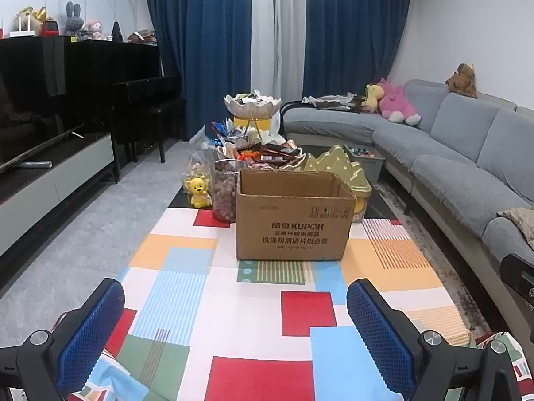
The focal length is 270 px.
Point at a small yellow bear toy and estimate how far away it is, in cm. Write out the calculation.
Position in the image: (200, 198)
Edges: (195, 178), (202, 207)
Size in pixels = √((202 - 195)² + (207 - 178)²) = 30 px
Physical size ≈ 8.6 cm
Depth = focal length × physical size / size in pixels = 270 × 8.6 / 30 = 77.4 cm
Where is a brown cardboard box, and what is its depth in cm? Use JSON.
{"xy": [288, 214], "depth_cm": 51.0}
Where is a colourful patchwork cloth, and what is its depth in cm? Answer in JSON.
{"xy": [232, 367], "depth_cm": 35.0}
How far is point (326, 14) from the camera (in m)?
2.286
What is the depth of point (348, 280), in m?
0.507
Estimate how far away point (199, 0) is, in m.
2.288
